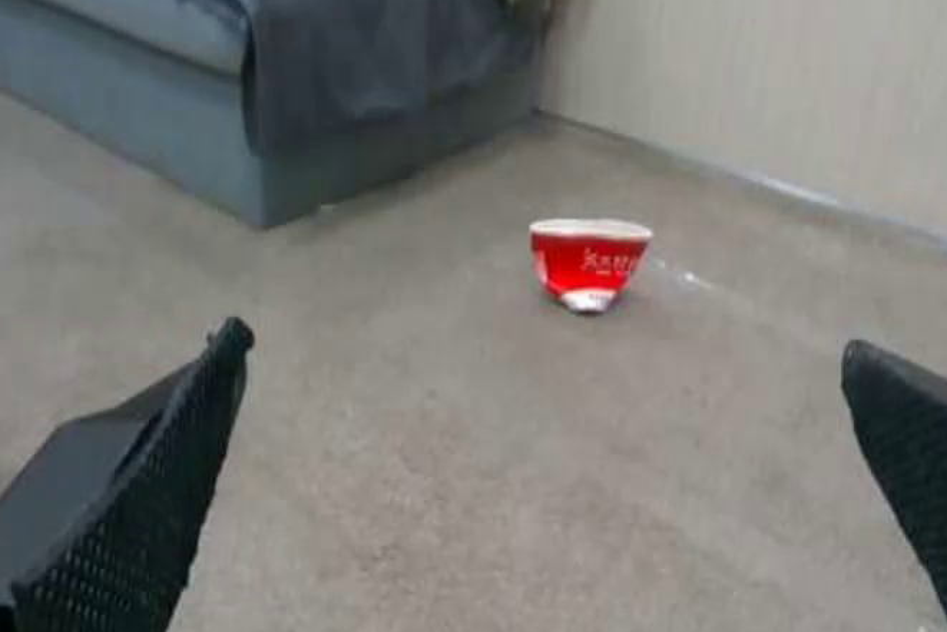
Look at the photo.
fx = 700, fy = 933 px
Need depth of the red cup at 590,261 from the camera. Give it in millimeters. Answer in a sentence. From the viewpoint of this photo, the red cup at 590,261 is 903 mm away.
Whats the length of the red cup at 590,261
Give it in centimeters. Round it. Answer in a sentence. Measured along its longest side, the red cup at 590,261 is about 14 cm.
